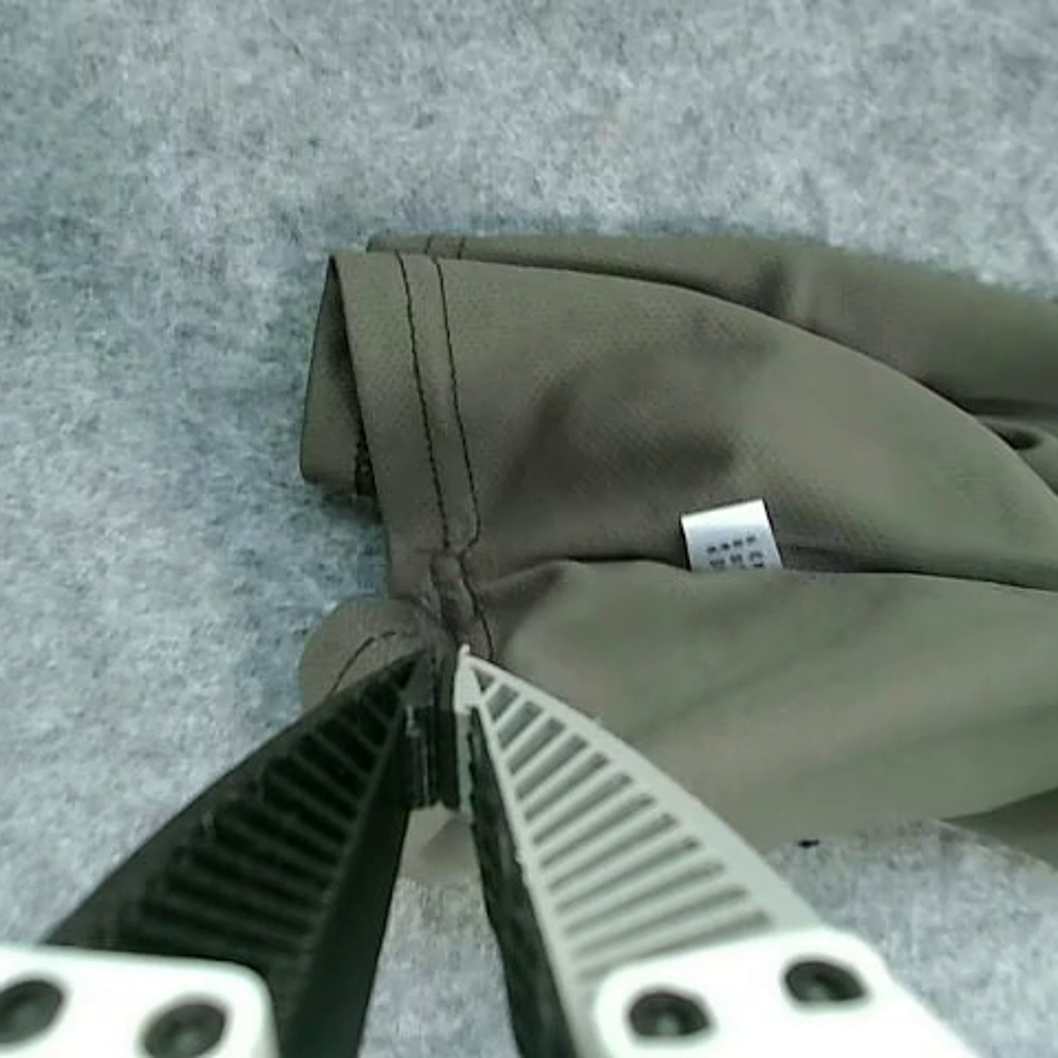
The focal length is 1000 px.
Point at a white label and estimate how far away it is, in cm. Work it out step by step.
Pixel: (735, 536)
Opposite edges: (687, 549), (773, 532)
Apparent span = √((773 - 687)² + (549 - 532)²) = 88 px
Actual span ≈ 1.8 cm
Depth = focal length · actual span / apparent span = 1000 · 1.8 / 88 = 20.5 cm
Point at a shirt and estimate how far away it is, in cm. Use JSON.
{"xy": [719, 441], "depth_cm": 19.8}
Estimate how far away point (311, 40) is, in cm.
19.3
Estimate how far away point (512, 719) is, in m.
0.113
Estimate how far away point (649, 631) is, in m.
0.202
